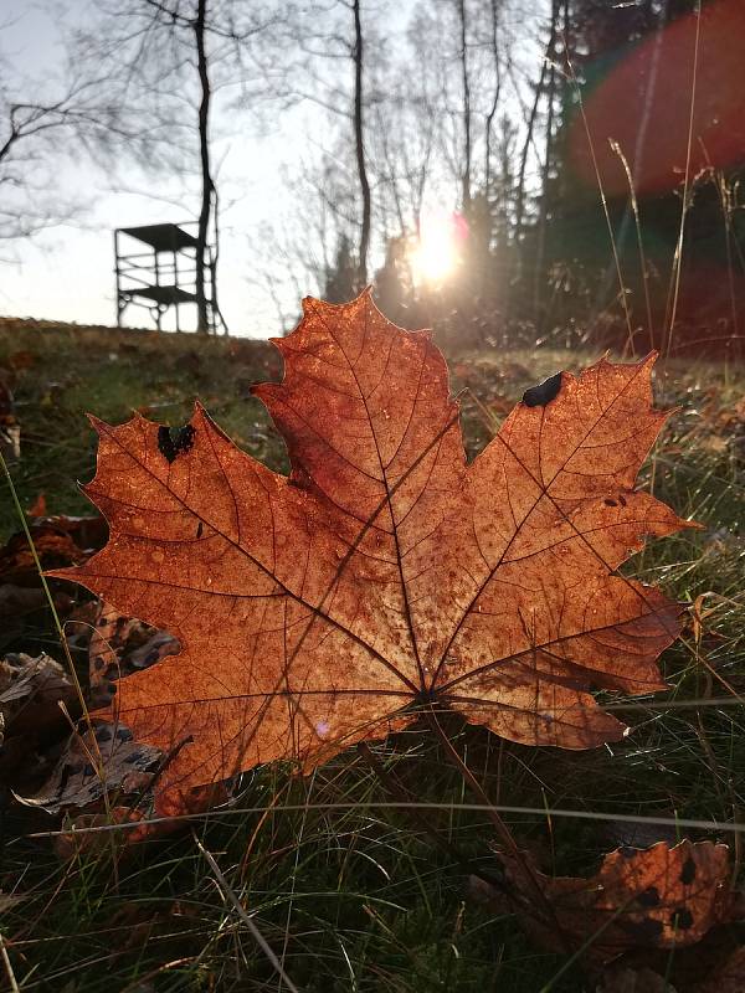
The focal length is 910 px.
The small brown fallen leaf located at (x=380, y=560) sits 8 inches from the camera.
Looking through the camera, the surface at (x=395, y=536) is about 8 inches away.
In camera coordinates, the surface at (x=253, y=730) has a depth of 8 inches.
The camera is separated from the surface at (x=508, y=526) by 8 inches.
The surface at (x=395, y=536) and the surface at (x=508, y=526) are 1 inch apart.
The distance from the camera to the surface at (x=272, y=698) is 8 inches.
